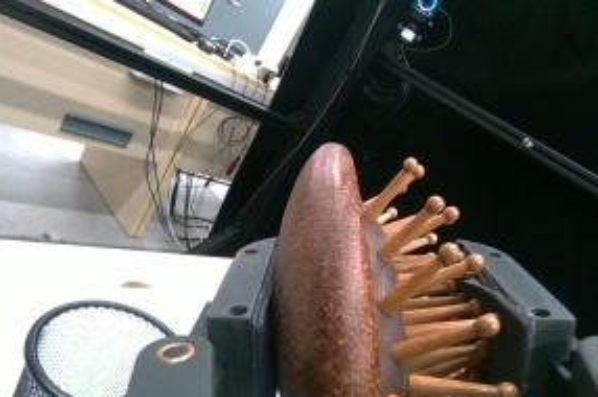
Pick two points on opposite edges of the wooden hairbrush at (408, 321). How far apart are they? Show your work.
Physical size ~ 4.1 cm
Edge pixels: (277, 323), (498, 320)
Apparent size = sqrt((498 - 277)**2 + (323 - 320)**2) = 221 px
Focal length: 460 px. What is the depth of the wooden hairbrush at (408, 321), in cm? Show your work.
Depth = focal length * physical size / apparent size = 460 * 4.1 / 221 = 8.5 cm
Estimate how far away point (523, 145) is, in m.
1.147
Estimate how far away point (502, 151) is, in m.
1.231
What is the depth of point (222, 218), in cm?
158.8
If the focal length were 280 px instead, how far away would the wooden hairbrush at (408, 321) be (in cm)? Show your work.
Depth = focal length * physical size / apparent size = 280 * 4.1 / 221 = 5.2 cm
